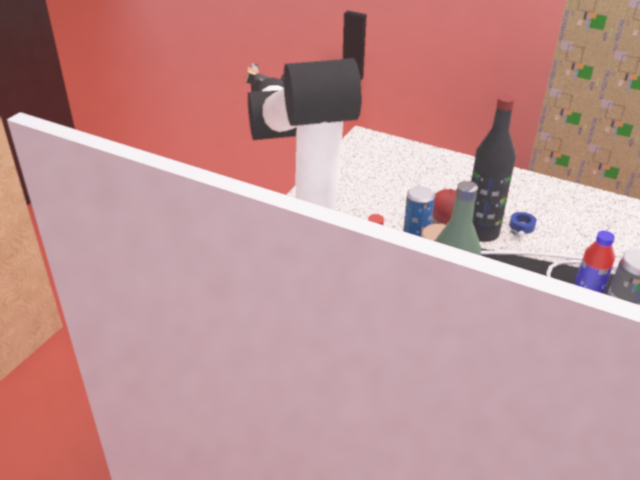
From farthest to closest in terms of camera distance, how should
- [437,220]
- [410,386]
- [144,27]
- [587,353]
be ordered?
[144,27]
[437,220]
[410,386]
[587,353]

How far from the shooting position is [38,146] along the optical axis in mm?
842

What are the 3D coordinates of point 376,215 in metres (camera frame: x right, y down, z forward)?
(0.103, -0.045, 1.303)

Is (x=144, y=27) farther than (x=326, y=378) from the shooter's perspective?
Yes

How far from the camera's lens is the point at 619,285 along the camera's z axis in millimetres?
1230

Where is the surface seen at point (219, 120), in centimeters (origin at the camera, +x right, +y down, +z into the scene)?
(-45.7, -54.4, 325.0)

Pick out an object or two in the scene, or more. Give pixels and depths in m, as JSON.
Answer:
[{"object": "bottle", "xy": [597, 263], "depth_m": 1.243}]

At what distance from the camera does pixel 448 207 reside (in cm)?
144.0

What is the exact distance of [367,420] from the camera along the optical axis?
83.3cm

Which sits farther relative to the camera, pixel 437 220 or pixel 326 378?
pixel 437 220

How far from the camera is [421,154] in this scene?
170.8 cm

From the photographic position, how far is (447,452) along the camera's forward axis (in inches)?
31.32

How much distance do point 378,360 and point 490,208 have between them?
27.82 inches

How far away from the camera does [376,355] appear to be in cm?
76.2

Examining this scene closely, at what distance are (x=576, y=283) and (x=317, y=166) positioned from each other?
0.574 m

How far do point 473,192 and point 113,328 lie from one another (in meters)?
0.550

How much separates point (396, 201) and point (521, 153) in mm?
1673

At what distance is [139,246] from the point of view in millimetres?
856
